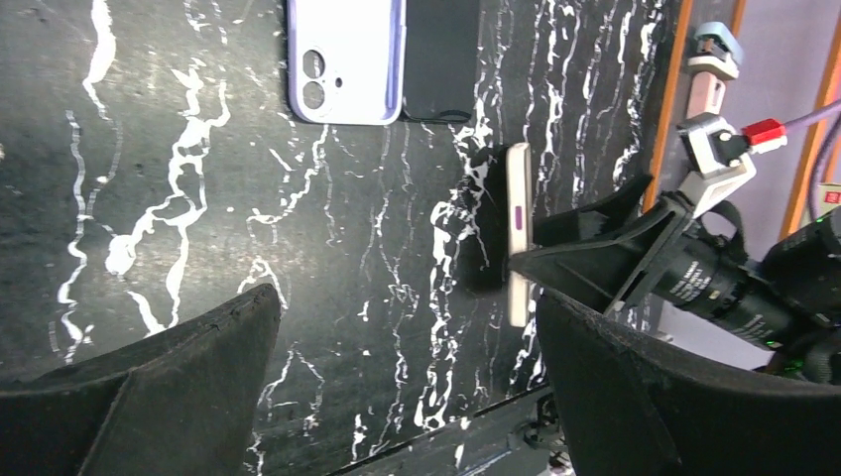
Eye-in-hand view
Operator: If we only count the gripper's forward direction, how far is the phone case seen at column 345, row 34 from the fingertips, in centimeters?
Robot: about 18.1 cm
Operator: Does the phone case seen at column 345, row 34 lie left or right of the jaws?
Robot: left
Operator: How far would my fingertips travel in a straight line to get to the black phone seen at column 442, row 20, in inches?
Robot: about 9.1 in
